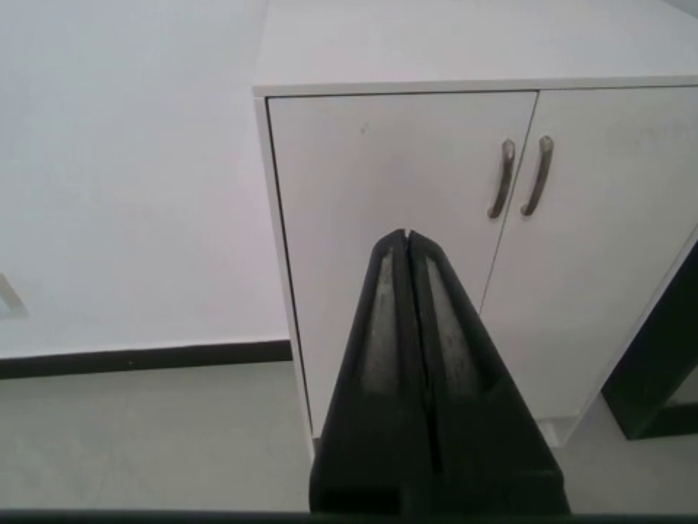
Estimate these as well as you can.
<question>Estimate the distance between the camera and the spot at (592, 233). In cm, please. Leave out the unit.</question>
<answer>62.5</answer>
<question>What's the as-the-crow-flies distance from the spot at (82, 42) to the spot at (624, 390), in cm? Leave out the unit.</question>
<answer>126.4</answer>
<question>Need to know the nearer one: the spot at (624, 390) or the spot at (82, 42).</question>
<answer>spot at (82, 42)</answer>
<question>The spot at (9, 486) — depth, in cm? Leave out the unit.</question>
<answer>104.8</answer>
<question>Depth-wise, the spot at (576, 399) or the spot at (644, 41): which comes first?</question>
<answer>spot at (644, 41)</answer>
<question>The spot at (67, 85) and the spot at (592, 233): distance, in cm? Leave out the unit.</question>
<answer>80.9</answer>
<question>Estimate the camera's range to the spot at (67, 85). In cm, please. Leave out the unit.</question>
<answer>75.3</answer>
